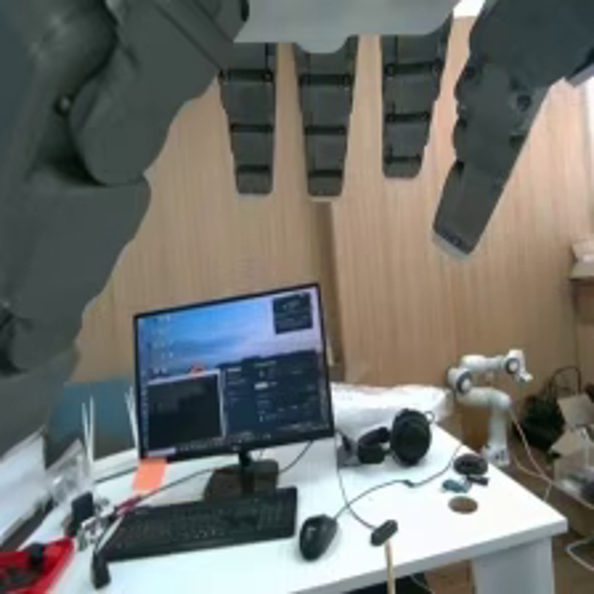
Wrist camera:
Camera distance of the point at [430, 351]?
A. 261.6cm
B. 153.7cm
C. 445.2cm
A.
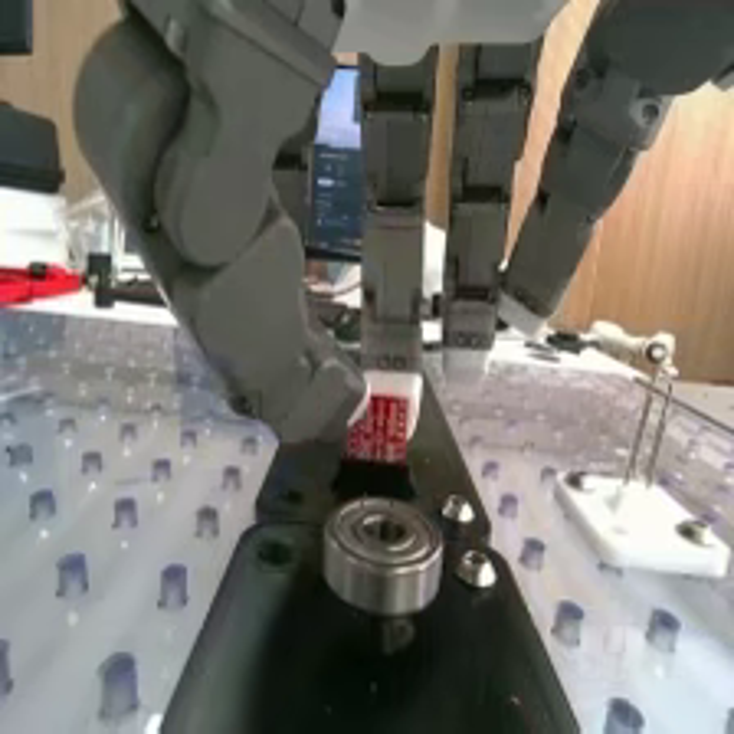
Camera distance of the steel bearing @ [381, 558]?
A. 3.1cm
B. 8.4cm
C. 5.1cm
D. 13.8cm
B.
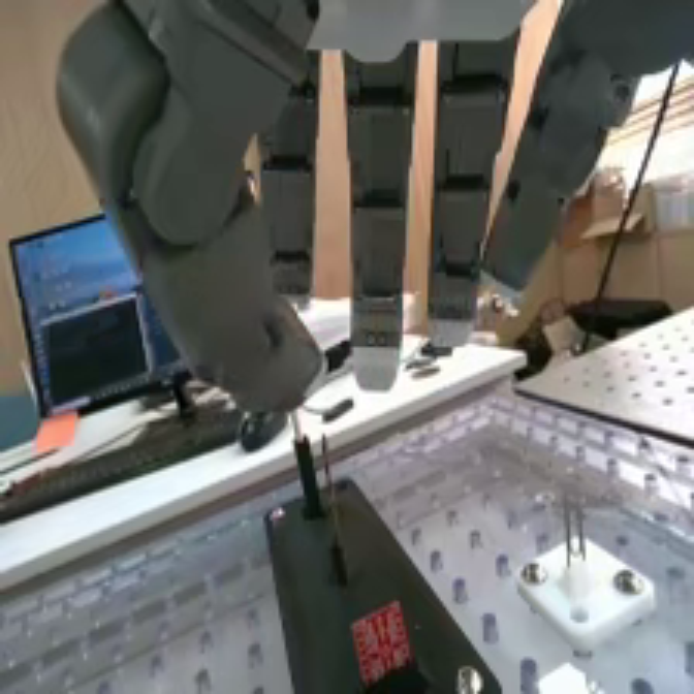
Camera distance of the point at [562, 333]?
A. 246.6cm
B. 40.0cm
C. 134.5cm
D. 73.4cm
A.
